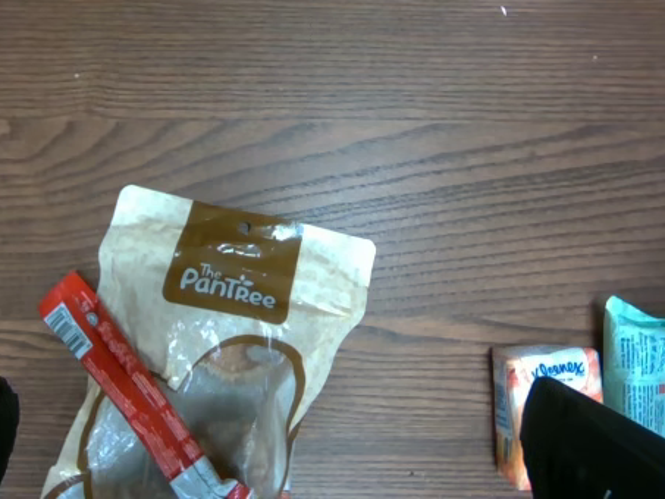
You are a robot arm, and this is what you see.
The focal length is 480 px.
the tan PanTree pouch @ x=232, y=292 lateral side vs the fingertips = left
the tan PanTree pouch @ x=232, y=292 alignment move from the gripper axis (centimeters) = left by 2, down by 7
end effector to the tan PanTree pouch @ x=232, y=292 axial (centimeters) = 15
